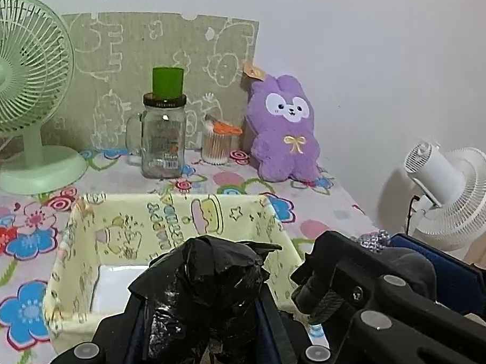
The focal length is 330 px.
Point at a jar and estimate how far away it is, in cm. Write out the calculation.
Pixel: (163, 139)
Endpoints: (154, 178), (156, 96)
Span in pixels = sqrt((156 - 154)**2 + (178 - 96)**2) = 82 px
Actual span ~ 14.1 cm
Distance = focal length * actual span / span in pixels = 330 * 14.1 / 82 = 56.7 cm
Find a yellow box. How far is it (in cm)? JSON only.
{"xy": [179, 227], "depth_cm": 34.4}
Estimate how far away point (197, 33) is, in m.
0.583
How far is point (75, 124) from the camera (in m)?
0.642
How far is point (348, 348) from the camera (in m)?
0.055
